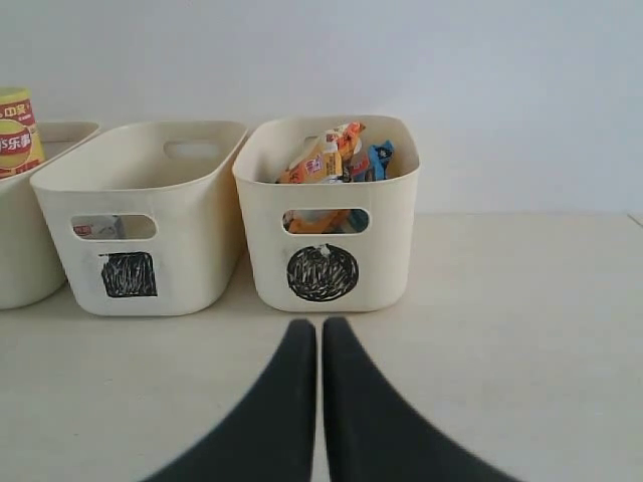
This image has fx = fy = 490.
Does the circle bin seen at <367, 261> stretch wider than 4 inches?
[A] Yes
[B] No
A
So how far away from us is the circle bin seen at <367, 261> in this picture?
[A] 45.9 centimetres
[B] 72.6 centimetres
A
